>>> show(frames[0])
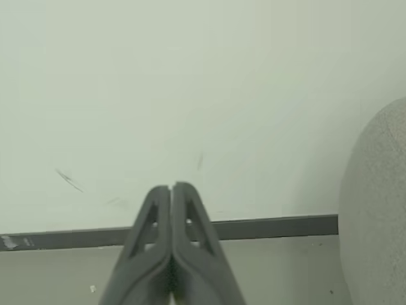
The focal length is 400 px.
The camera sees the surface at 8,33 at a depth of 0.58 m.
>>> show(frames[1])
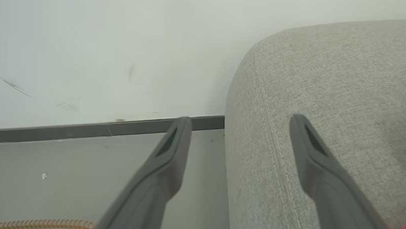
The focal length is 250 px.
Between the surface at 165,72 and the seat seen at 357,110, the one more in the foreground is the seat seen at 357,110.
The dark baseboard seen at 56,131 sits 0.65 m from the camera.
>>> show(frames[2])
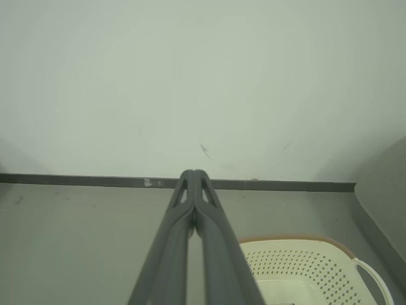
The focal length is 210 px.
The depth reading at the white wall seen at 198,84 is 0.53 m.
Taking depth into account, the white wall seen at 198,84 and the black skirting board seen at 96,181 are 0.50 m apart.
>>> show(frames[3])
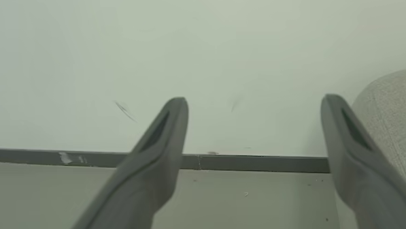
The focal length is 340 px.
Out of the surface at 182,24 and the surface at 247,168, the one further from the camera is the surface at 247,168.
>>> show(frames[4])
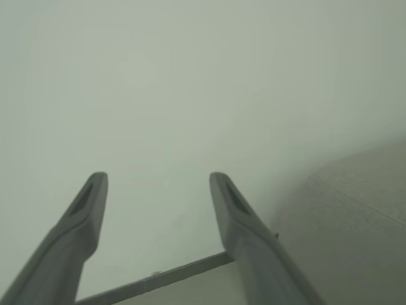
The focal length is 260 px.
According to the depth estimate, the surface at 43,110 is 0.37 m from the camera.
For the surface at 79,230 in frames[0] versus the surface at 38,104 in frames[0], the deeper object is the surface at 79,230 in frames[0].
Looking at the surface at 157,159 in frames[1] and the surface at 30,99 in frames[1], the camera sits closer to the surface at 157,159 in frames[1].
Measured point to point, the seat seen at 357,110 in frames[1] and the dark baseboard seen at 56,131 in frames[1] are 0.67 m apart.
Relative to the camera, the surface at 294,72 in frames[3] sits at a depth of 0.61 m.
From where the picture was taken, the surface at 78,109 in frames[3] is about 0.79 m away.
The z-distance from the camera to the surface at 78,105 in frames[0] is 0.63 m.
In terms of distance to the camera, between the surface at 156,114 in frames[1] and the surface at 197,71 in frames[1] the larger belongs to the surface at 156,114 in frames[1].
